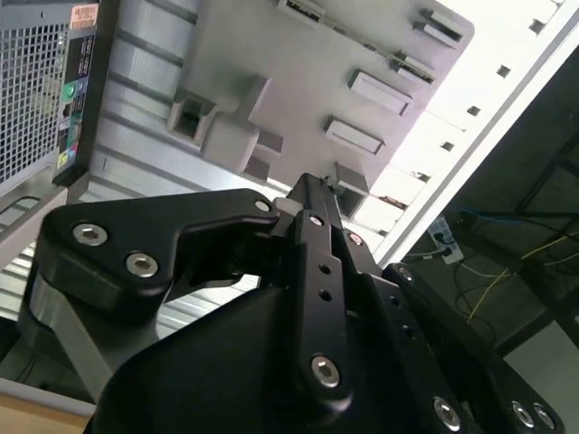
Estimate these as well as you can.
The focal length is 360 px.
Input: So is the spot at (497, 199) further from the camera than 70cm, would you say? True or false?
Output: true
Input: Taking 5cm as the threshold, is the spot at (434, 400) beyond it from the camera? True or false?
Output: true
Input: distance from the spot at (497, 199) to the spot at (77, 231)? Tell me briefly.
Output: Close to 143.1cm.
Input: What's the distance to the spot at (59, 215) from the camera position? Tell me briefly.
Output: Estimated at 7.2cm.
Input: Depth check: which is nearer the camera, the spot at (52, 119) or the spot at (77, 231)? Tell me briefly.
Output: Looks like the spot at (77, 231).
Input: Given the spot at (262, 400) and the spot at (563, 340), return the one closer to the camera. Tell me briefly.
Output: the spot at (262, 400)
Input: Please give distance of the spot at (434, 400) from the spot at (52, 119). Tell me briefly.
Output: Looks like 33.5cm.
